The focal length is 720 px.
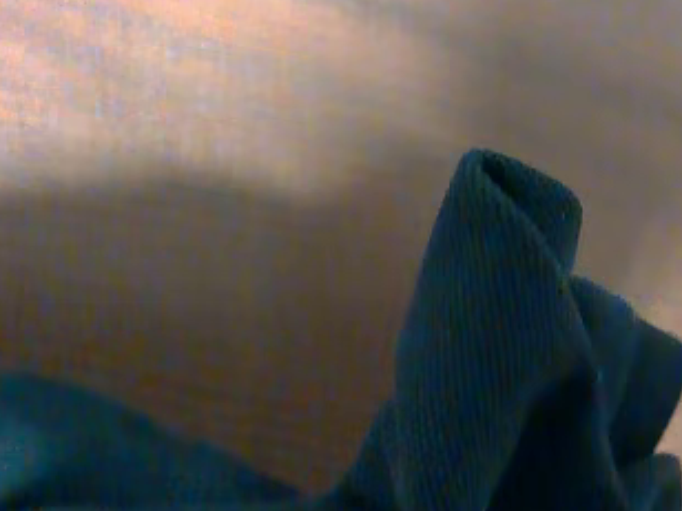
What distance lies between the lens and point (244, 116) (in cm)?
20.5

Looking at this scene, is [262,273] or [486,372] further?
[262,273]

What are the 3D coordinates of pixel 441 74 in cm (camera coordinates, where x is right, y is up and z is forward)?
(2.9, 5.1, 20.5)

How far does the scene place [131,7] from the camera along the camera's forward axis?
0.205 metres

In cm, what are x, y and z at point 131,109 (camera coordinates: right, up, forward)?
(-5.5, 3.9, 20.6)

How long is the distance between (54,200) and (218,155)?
0.045 m

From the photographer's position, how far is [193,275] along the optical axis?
0.207 meters

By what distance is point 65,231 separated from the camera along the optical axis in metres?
0.206

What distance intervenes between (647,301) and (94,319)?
0.159 metres

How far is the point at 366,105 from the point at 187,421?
0.336 ft

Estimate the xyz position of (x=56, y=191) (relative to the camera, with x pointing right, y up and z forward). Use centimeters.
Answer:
(-7.5, 1.7, 20.6)

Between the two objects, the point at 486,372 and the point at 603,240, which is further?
the point at 603,240

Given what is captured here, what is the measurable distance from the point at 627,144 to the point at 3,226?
17.6cm

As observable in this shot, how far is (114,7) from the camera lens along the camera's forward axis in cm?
20.5

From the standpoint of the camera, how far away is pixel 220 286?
0.679 ft

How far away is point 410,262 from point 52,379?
102mm

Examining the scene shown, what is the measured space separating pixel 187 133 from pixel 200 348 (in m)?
0.059

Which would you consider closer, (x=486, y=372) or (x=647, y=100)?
(x=486, y=372)

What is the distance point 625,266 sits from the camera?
20.7 centimetres

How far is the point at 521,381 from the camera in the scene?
9.9 cm

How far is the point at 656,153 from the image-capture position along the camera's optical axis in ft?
0.675
